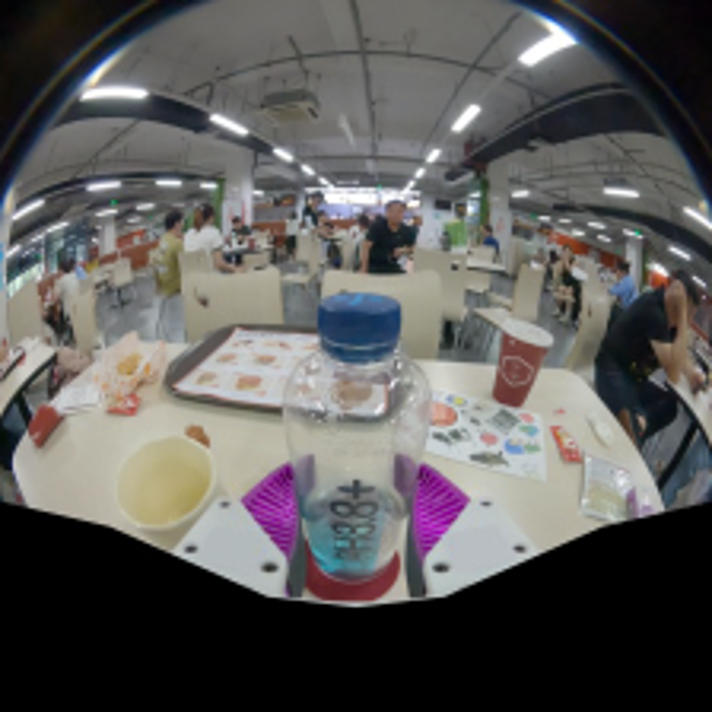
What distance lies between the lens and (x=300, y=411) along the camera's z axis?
0.281 feet

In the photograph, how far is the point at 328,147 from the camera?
5.15 meters

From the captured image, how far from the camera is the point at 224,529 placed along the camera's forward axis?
0.07 m

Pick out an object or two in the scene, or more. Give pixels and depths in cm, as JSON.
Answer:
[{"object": "printed mat", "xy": [494, 433], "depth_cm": 34.9}, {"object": "table", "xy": [478, 478], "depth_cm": 28.1}, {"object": "blue cap", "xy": [360, 325], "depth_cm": 8.1}]

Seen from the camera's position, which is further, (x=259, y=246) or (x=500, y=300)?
(x=259, y=246)

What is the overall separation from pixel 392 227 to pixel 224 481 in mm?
2579

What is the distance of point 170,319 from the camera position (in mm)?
2822

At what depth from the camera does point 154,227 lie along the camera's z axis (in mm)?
5331

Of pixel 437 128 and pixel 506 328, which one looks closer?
pixel 506 328

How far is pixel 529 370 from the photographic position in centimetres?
36.2

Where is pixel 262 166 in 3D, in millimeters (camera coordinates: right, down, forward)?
(-2547, -5005, 5816)

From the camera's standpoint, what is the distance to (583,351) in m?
1.04

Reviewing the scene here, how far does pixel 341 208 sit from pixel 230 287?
6875 mm

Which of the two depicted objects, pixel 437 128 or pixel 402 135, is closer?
pixel 437 128

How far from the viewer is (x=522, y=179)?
4971 mm

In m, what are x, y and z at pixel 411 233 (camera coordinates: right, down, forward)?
(0.511, -1.147, 2.430)

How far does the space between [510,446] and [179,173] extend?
791.9 cm

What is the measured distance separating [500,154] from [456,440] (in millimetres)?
5987
